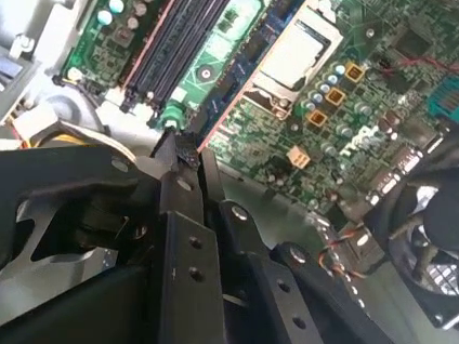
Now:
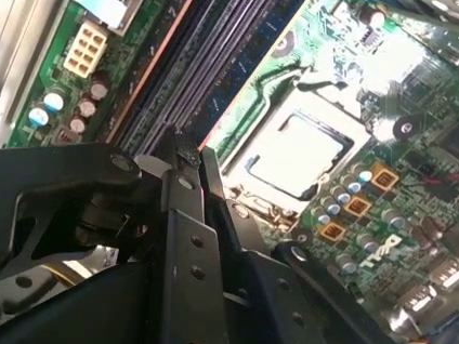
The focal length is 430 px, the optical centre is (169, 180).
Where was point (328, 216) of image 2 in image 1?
[313, 104]
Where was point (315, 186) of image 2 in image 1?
[303, 79]
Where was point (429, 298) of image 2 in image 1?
[394, 181]
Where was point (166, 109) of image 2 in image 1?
[194, 15]
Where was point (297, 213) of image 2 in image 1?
[290, 102]
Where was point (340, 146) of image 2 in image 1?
[320, 45]
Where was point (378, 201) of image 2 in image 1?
[351, 96]
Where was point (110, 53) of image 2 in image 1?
out of view
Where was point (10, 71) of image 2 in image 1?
out of view
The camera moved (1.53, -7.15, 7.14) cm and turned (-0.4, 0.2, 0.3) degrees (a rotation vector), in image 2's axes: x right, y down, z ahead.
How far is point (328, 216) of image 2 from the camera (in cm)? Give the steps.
In image 1: (313, 104)
Lens distortion: small
Corrected for the turn = (313, 104) rotated by (0.4, -0.2, -0.3) degrees = (311, 100)
Parallax in y = 100 - 216 = -116 px
Pixels from centre = 100 - 180 = -80 px
Depth = (focal length * move down - pixels from centre * move ahead) / parallax = (430 * (-7.15) - (-80) * 7.14) / (-116) = (-3074.5 - (-571.2)) / (-116) = -2503.3 / (-116) = 21.6 cm
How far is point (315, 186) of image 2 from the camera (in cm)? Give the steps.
In image 1: (303, 79)
Lens distortion: small
Corrected for the turn = (303, 79) rotated by (0.4, -0.2, -0.3) degrees = (301, 75)
Parallax in y = 75 - 186 = -111 px
Pixels from centre = 75 - 180 = -105 px
Depth = (focal length * move down - pixels from centre * move ahead) / parallax = (430 * (-7.15) - (-105) * 7.14) / (-111) = (-3074.5 - (-749.7)) / (-111) = -2324.8 / (-111) = 20.9 cm
